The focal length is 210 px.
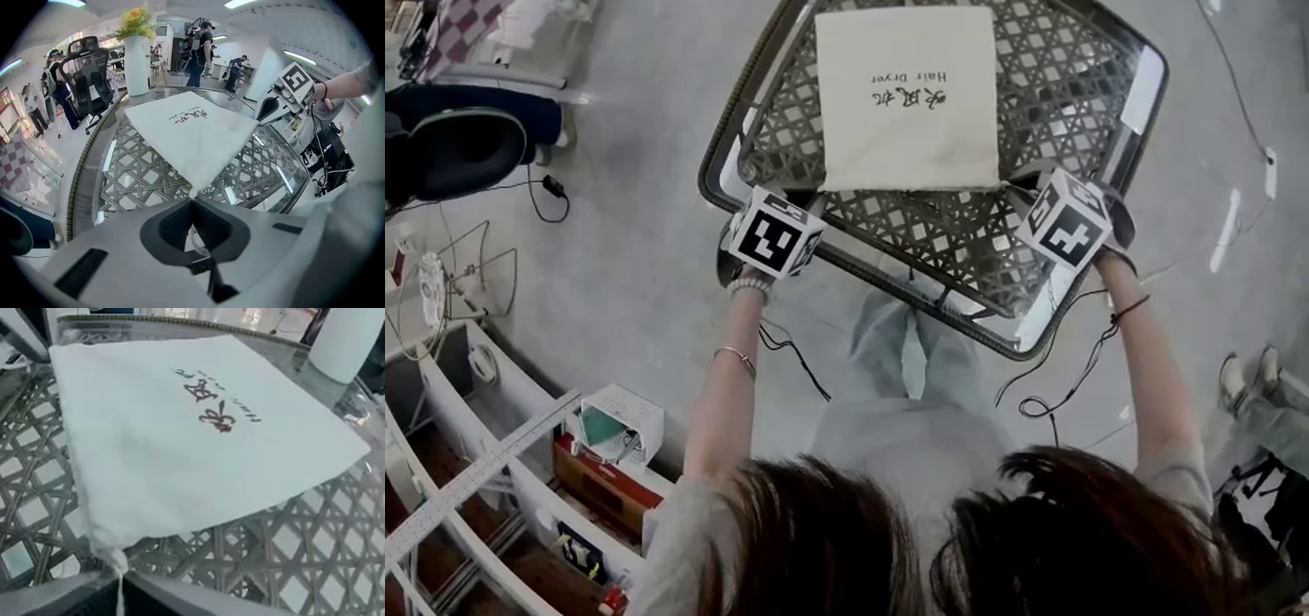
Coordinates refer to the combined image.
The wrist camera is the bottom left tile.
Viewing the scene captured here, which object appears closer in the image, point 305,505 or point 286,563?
point 286,563

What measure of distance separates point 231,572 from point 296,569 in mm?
57

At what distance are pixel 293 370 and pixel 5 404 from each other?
0.434 metres

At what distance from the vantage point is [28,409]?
0.616 feet

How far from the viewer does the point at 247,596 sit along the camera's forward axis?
145mm

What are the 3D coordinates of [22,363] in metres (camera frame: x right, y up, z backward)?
(-0.230, 0.147, -0.224)

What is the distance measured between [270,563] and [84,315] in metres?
0.483

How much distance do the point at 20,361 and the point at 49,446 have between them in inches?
6.97

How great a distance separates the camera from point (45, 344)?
20.0 centimetres

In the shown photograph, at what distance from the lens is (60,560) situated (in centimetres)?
12.4

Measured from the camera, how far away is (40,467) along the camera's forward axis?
0.159m

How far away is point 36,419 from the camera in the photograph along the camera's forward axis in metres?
0.184

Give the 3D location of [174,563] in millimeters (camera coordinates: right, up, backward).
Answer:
(-10, -71, -143)

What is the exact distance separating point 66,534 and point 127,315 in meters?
0.407

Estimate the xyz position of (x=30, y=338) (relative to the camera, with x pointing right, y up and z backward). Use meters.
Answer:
(-0.174, 0.147, -0.179)

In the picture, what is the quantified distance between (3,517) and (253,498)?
0.206 metres

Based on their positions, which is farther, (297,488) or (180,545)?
(297,488)

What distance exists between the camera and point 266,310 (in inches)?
125.39

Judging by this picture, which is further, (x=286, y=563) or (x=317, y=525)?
(x=317, y=525)

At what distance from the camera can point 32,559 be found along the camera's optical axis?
11.7cm

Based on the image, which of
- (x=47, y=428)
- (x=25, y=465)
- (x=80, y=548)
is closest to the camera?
(x=80, y=548)

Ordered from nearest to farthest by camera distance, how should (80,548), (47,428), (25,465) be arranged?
(80,548) → (25,465) → (47,428)

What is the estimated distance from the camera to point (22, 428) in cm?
17.4
